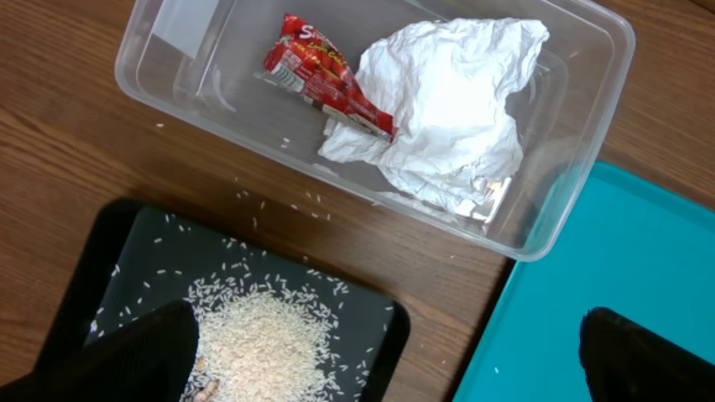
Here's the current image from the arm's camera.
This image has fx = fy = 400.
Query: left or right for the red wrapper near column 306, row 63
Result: left
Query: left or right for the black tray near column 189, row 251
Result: left
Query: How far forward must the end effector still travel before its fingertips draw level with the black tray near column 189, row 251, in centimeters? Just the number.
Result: 22.2
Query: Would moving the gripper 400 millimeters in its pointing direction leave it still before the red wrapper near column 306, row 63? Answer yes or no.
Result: no
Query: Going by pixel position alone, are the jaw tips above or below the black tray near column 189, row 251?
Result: below
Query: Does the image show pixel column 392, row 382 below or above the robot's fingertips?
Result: below
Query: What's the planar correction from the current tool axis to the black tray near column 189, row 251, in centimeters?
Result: 18.1 left / 14.3 down
